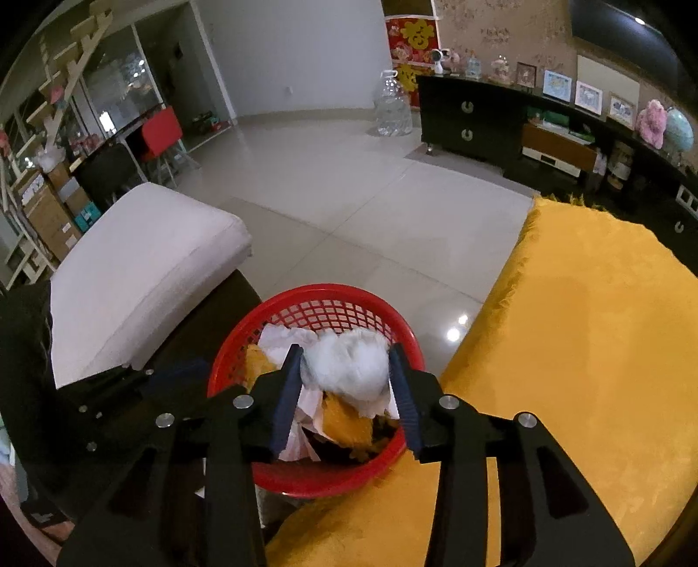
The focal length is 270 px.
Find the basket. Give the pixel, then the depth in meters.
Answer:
[323, 296], 0.272 meters

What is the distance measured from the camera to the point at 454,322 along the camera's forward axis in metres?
0.630

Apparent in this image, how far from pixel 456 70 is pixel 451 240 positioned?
81.1 cm

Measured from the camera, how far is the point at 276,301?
0.273 metres

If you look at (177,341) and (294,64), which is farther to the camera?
(294,64)

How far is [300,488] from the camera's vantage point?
6.02 inches

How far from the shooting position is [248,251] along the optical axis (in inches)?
16.49

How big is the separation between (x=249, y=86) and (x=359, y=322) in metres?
3.010

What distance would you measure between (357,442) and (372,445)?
1.7 centimetres

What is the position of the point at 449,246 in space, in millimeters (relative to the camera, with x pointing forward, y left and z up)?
(785, -317, 126)

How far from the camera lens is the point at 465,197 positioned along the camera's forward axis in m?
0.920

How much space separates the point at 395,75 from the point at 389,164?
0.649 meters

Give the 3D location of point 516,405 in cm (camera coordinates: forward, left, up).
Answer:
(17.0, -13.7, -9.6)

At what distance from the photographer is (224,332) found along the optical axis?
465mm

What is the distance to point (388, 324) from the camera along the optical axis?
23.4 centimetres

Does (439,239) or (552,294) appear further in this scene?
(439,239)

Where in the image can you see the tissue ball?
(349, 364)

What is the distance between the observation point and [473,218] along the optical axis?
2.767 feet

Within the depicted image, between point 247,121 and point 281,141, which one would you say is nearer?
point 281,141
